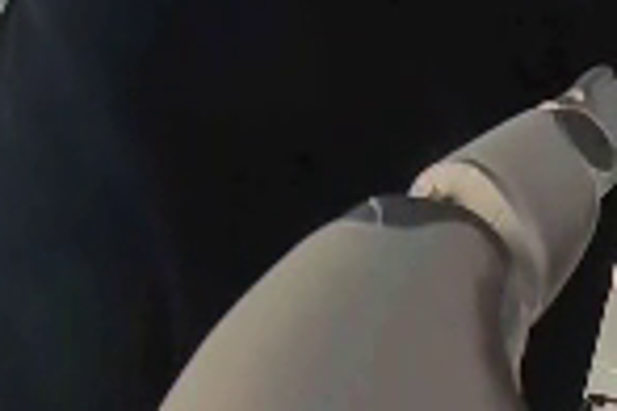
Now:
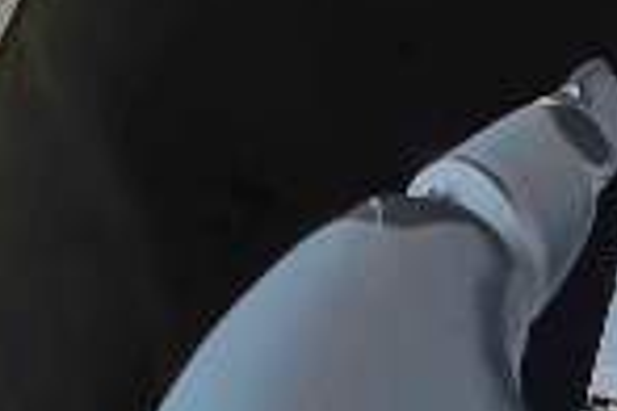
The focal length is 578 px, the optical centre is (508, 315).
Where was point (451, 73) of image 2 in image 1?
[461, 13]
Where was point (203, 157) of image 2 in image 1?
[212, 111]
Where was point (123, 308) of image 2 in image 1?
[137, 267]
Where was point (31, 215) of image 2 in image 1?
[40, 185]
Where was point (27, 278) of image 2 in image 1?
[38, 247]
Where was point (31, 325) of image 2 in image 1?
[44, 293]
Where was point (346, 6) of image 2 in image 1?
out of view
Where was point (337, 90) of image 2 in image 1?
[346, 36]
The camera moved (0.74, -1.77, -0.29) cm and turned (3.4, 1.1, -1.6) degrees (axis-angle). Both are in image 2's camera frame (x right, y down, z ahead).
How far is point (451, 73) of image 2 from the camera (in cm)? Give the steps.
Match in image 1: (461, 13)
Lens distortion: too large to triangulate
Estimated depth ≈ 66.0 cm
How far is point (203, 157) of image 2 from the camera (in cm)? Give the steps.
Match in image 1: (212, 111)
Lens distortion: too large to triangulate
Estimated depth ≈ 71.0 cm
